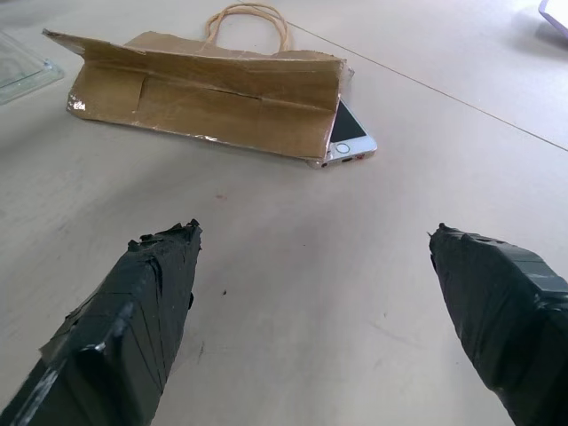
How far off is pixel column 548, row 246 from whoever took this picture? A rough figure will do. 21 centimetres
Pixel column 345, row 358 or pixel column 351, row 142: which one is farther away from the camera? pixel column 351, row 142
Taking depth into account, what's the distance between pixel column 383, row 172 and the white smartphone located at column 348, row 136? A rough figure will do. 4 centimetres
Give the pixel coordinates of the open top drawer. I can't see the open top drawer here.
